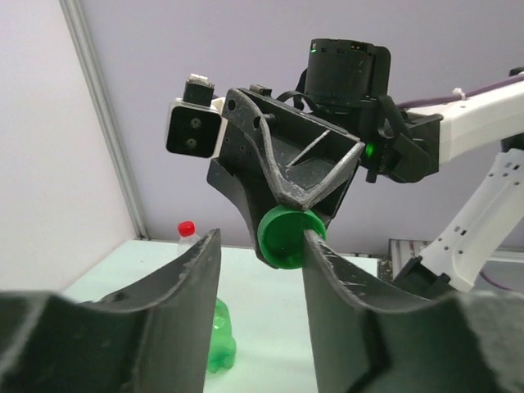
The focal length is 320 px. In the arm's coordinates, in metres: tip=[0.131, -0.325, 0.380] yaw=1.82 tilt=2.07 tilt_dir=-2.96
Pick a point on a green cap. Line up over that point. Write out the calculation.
Green cap: pixel (282, 225)
Spot straight below the gripper: (260, 236)
Error right in the image ≈ 0.011 m
Error up in the image ≈ 0.000 m
Image right, in the arm's axes = (cos(yaw), sin(yaw)) = (cos(1.82), sin(1.82)) = (-0.247, 0.969)
Image up, in the arm's axes = (-sin(yaw), cos(yaw)) = (-0.969, -0.247)
Move = error right × image right + error up × image up = 0.011 × (-0.247, 0.969) + 0.000 × (-0.969, -0.247) = (-0.003, 0.011) m
Target = tip + move = (0.131, -0.325) + (-0.003, 0.011) = (0.128, -0.314) m
Length of the move = √((-0.003)² + 0.011²) = 0.011 m
Already lined up (within 0.02 m)? 0.011 < 0.02, so yes
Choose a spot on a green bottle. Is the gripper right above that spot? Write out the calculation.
Green bottle: pixel (223, 348)
Spot straight below the gripper: (260, 236)
Error right in the image ≈ -0.106 m
Error up in the image ≈ 0.234 m, ignoring height (the point only appears below the landing spot because of the viewpoint)
Image right, in the arm's axes = (cos(yaw), sin(yaw)) = (cos(1.82), sin(1.82)) = (-0.247, 0.969)
Image up, in the arm's axes = (-sin(yaw), cos(yaw)) = (-0.969, -0.247)
Move = error right × image right + error up × image up = -0.106 × (-0.247, 0.969) + 0.234 × (-0.969, -0.247) = (-0.201, -0.161) m
Target = tip + move = (0.131, -0.325) + (-0.201, -0.161) = (-0.070, -0.486) m
Length of the move = √((-0.201)² + (-0.161)²) = 0.258 m
Lined up (within 0.02 m)? 0.258 ≥ 0.02, so no
